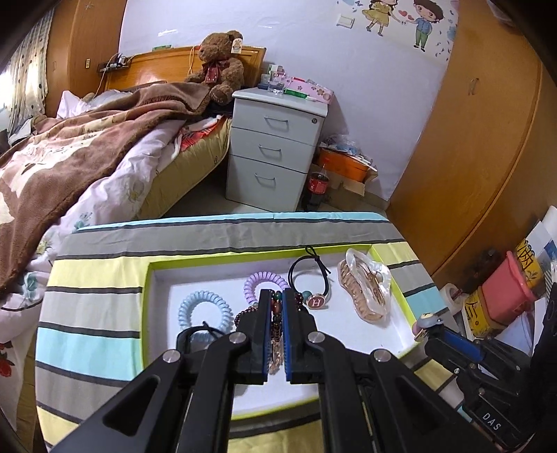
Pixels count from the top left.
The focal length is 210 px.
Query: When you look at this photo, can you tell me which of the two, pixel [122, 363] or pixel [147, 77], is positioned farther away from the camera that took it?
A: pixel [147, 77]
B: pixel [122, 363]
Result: A
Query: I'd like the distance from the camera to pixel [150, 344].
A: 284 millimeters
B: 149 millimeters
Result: B
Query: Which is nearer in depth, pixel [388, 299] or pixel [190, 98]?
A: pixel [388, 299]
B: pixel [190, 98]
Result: A
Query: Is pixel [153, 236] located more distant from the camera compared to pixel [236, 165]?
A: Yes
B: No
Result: B
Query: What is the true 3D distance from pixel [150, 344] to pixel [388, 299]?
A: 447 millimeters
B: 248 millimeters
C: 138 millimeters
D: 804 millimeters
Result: B
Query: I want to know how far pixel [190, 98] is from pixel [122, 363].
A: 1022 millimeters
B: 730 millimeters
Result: A
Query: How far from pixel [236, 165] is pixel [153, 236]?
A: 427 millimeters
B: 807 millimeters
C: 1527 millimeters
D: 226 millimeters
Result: B
